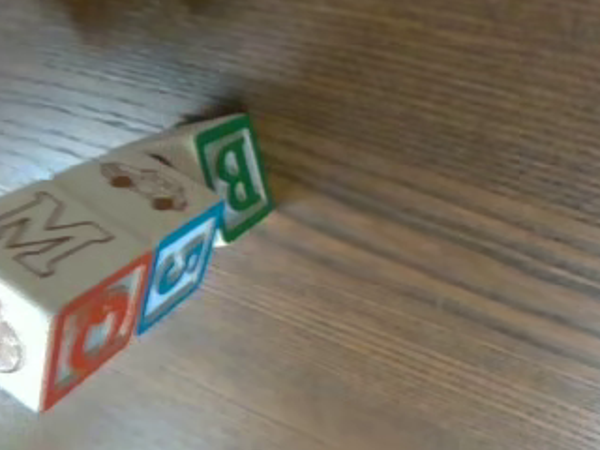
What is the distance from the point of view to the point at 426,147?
0.519ft

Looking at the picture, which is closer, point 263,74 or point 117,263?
point 117,263

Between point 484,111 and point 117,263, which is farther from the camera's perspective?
point 484,111

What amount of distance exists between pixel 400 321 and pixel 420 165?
0.048m

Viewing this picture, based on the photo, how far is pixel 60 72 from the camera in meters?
0.199

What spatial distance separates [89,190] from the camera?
0.134 m

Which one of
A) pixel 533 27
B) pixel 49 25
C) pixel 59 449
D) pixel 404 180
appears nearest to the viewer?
pixel 533 27

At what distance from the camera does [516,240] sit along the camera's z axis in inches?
6.20

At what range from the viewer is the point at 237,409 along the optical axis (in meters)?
0.222

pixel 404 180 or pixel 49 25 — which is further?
pixel 49 25

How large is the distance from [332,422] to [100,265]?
0.118m

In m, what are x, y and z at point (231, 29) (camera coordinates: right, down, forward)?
(-0.019, -0.053, 0.169)

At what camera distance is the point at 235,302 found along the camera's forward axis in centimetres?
20.4

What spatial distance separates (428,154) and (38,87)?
5.25 inches

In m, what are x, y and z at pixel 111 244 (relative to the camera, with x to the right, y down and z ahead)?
(-0.038, 0.004, 0.122)

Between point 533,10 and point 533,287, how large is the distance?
0.222ft

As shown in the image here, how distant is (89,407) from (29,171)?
10.8 cm

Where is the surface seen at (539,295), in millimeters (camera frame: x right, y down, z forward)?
(62, 18, 160)

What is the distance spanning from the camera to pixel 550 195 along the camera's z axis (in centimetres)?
15.0

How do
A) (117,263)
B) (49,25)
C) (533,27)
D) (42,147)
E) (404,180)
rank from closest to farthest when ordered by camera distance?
(117,263) → (533,27) → (404,180) → (49,25) → (42,147)

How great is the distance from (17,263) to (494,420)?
0.139m

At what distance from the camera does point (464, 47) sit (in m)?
0.146

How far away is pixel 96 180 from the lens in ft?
0.451
